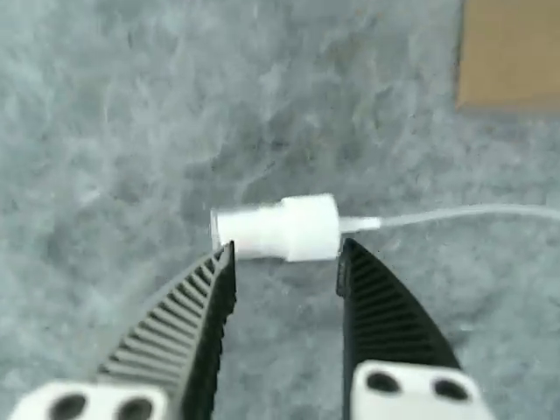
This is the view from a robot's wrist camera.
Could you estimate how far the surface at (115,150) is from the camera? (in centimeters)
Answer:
13.2 centimeters
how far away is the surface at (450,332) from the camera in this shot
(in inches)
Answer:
6.3 inches
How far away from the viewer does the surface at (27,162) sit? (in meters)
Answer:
0.129 meters
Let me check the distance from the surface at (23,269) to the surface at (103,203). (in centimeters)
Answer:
3.5 centimeters
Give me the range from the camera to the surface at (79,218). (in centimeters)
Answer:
13.4 centimeters
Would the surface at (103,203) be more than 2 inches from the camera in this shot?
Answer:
yes
